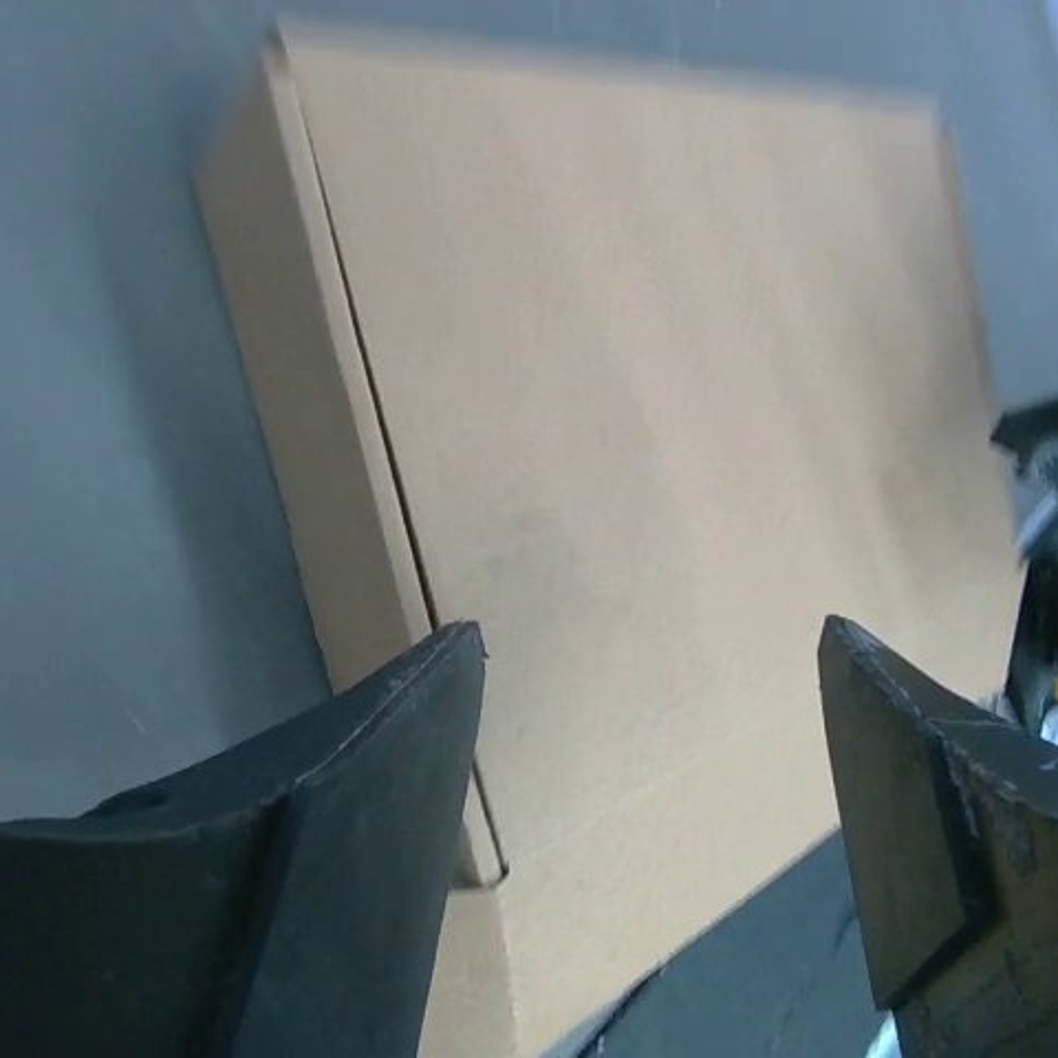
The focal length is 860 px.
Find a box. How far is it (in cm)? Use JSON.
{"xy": [613, 347], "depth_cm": 21.5}
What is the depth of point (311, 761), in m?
0.086
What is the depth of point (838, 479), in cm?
27.5
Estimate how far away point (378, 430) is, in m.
0.176
